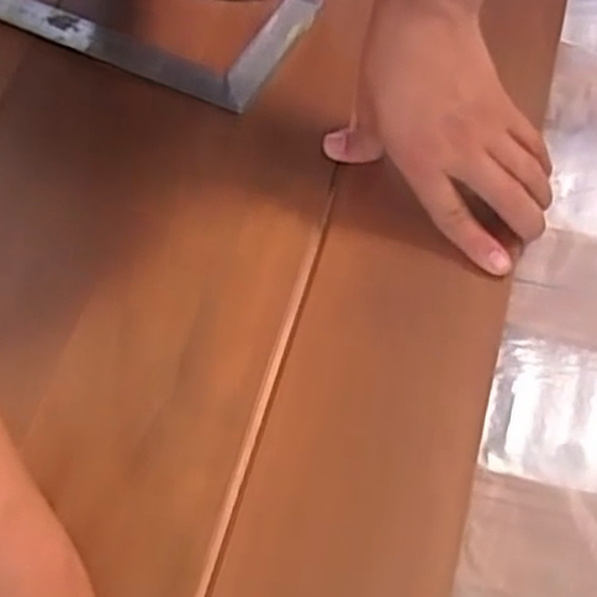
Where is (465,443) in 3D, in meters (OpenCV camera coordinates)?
(0.094, 0.082, 0.461)

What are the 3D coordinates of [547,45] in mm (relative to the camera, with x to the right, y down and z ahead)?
(181, -180, 627)

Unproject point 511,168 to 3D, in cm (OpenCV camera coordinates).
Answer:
(13.3, -7.9, 52.9)

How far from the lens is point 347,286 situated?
0.53 metres

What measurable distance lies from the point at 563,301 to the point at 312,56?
256 mm

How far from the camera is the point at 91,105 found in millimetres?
644

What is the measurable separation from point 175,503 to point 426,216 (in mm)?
238

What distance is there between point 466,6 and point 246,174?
176 mm

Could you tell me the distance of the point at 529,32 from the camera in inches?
24.72

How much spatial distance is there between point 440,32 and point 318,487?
0.27m

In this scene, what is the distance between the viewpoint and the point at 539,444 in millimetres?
484

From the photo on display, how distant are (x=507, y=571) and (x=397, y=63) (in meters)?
0.29

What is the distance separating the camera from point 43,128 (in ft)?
2.10

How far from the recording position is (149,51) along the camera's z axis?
0.66 m

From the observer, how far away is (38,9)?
2.232 ft

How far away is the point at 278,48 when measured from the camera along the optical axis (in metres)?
0.64

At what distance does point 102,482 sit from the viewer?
46.5 centimetres
